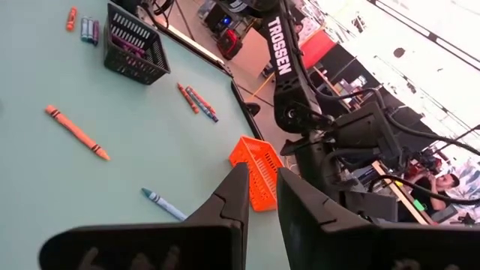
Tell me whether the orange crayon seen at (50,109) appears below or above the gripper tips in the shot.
above

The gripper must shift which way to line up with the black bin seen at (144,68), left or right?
left

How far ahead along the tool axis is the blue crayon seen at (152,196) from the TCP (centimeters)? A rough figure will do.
about 16 cm

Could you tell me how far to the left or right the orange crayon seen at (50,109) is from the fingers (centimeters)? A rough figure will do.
left: 24 cm

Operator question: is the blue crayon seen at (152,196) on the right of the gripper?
nope

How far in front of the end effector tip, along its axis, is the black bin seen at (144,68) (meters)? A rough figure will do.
about 0.36 m

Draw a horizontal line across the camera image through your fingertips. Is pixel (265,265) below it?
yep

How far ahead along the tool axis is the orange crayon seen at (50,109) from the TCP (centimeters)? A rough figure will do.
about 18 cm

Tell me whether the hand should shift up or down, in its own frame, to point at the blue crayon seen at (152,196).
down

